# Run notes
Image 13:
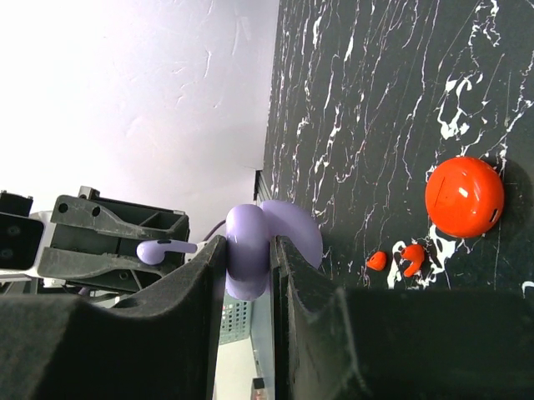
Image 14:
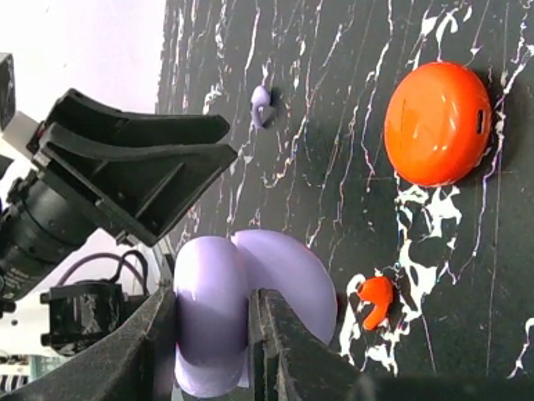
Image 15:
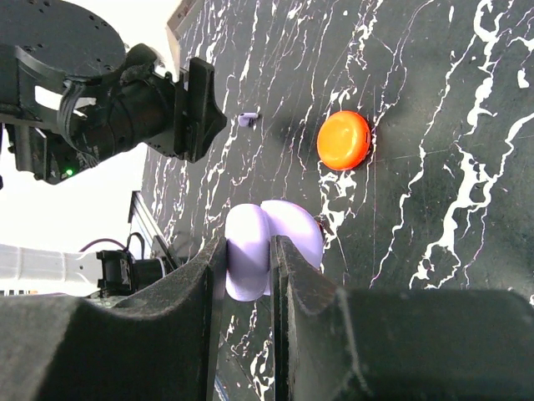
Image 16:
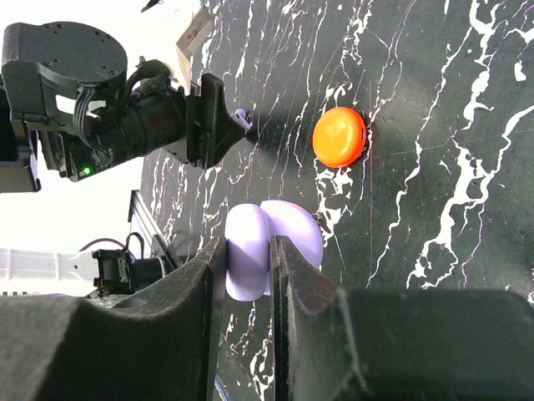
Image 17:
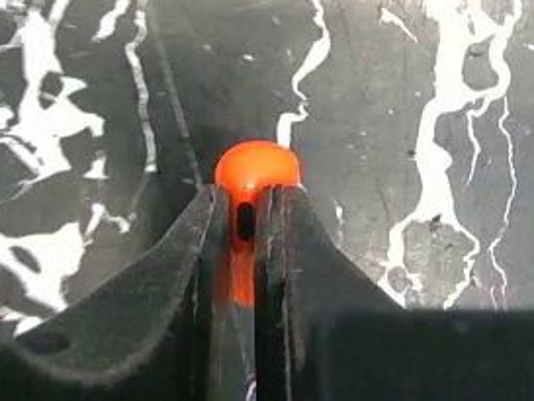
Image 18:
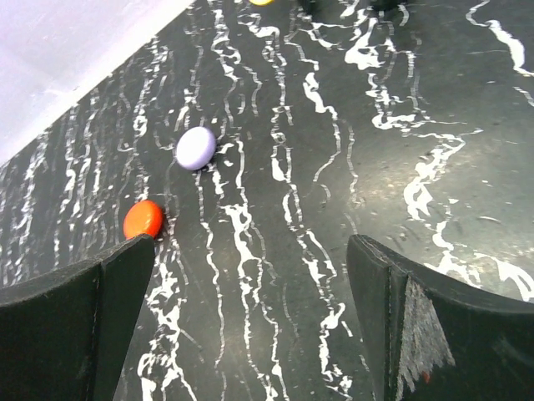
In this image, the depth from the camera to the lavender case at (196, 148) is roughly 34.9 cm.
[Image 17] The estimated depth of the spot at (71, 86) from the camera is 18.7 cm.
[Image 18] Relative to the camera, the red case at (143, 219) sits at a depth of 35.8 cm.
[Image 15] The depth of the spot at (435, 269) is 22.2 cm.
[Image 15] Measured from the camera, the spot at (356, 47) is 28.3 cm away.
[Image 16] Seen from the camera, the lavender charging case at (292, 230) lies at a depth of 15.3 cm.
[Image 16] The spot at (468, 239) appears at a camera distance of 20.1 cm.
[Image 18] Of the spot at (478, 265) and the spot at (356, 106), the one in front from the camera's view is the spot at (478, 265).
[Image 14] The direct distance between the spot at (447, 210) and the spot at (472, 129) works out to 4.2 cm.
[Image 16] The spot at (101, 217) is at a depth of 84.4 cm.
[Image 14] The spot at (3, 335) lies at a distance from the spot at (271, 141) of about 36.0 cm.
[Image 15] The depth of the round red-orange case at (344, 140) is 26.4 cm.
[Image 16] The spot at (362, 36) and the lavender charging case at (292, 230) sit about 20.0 cm from each other.
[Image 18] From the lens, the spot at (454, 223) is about 21.4 cm away.
